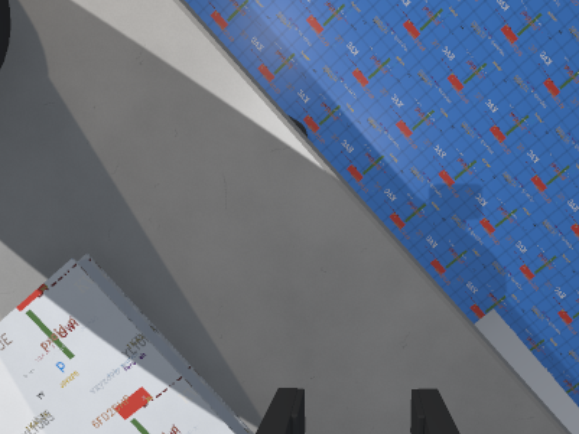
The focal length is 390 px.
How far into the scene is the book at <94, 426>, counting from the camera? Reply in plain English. 213 mm from the camera.
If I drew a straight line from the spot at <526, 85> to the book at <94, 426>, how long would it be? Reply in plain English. approx 1089 mm
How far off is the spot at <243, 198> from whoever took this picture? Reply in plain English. About 193 mm.
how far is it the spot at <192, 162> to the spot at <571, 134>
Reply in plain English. It's about 1071 mm.
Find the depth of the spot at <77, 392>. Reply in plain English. It's 212 mm away.
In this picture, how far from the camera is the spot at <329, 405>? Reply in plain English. Roughly 199 mm.
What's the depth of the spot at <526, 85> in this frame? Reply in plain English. Somewhere near 924 mm.
